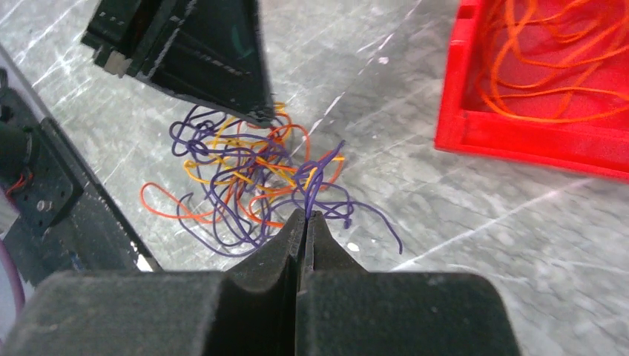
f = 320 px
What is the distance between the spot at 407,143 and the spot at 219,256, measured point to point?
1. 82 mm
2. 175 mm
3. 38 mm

2.

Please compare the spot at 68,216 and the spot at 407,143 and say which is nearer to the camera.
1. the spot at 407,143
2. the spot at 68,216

1.

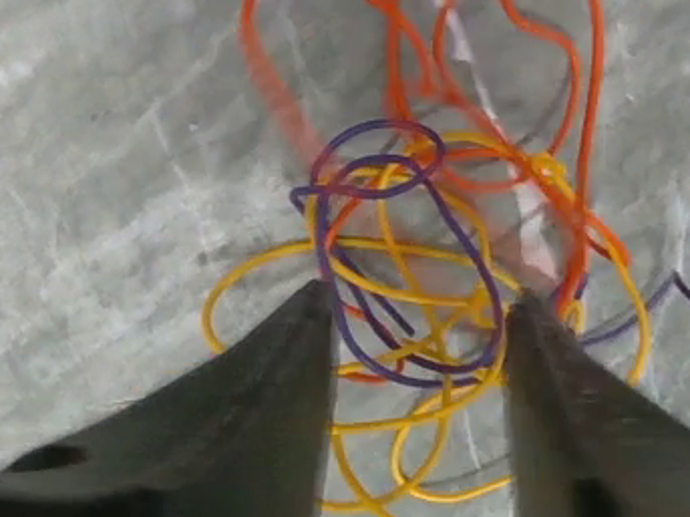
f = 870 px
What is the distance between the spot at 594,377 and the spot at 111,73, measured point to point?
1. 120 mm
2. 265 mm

1.

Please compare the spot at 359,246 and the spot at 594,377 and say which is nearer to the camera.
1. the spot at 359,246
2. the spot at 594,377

2.

